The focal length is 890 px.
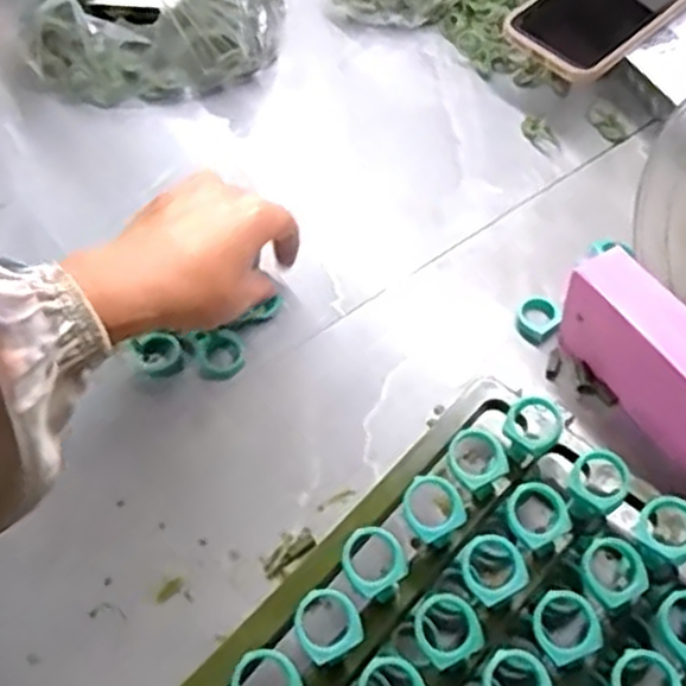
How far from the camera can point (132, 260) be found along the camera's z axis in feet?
1.361

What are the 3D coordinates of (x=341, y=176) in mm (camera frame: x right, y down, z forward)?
(-1, -117, 613)

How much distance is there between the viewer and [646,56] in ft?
1.939

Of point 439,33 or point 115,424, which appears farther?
point 439,33

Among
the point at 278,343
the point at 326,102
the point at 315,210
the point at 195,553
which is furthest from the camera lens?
the point at 326,102

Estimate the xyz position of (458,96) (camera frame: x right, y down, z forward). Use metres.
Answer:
(0.087, -0.186, 0.656)

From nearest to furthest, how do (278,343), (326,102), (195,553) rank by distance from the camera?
(195,553)
(278,343)
(326,102)

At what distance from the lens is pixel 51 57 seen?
2.177 ft

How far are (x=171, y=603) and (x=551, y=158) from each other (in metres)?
0.379

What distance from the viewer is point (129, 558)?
465mm

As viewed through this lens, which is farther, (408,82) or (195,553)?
(408,82)

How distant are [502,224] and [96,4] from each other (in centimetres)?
34.8

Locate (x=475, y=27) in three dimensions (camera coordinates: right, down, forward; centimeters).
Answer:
(10.3, -24.6, 67.5)

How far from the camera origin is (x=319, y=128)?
0.644 meters

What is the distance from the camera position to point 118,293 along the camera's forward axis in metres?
0.397

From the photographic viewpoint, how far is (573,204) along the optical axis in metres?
0.578

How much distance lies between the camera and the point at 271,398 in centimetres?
51.6

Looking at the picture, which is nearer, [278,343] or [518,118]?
[278,343]

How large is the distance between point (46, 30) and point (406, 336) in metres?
0.362

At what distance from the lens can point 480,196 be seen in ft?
1.942

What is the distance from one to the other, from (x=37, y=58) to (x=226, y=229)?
324mm

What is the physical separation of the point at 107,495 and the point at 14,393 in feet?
0.427

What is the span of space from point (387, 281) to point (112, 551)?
0.226 metres
